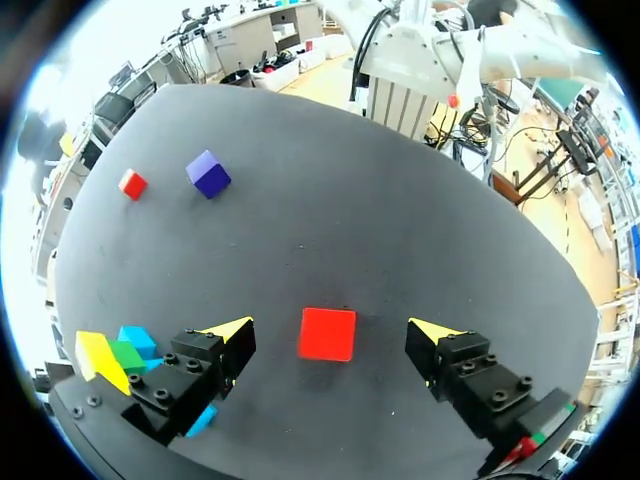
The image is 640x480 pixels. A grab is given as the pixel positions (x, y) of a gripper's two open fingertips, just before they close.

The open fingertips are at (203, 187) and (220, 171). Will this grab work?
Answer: No

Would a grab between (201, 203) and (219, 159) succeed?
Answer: Yes

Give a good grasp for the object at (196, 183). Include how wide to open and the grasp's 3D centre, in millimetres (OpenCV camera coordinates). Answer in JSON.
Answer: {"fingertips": [[193, 196], [231, 163]], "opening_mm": 52, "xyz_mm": [-117, -65, 180]}

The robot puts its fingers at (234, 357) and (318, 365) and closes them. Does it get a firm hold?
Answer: No

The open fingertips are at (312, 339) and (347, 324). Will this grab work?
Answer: No

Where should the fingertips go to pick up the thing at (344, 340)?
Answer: [[290, 328], [367, 332]]

